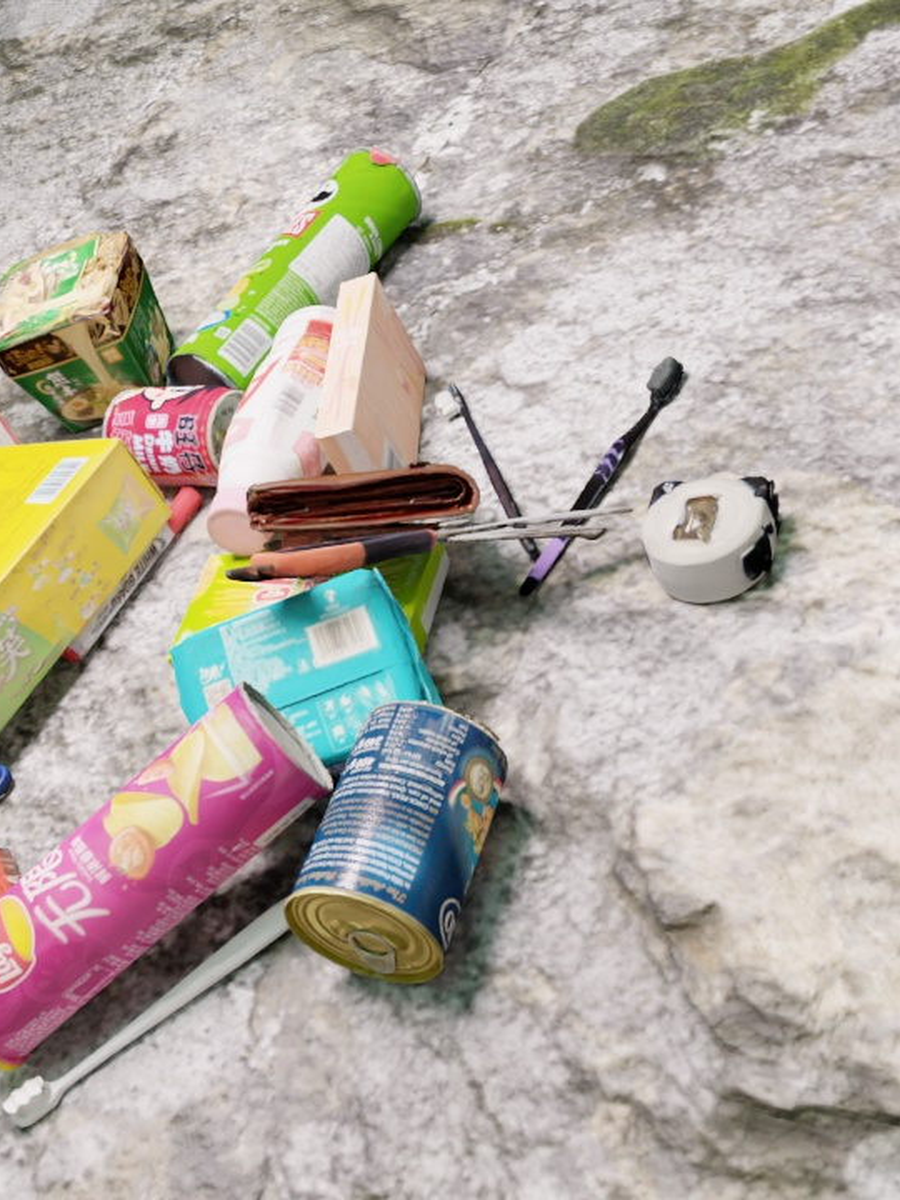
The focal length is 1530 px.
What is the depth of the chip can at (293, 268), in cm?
110.1
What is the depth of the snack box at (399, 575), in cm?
88.7
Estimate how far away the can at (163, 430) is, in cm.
102.9
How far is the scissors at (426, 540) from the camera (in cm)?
81.3
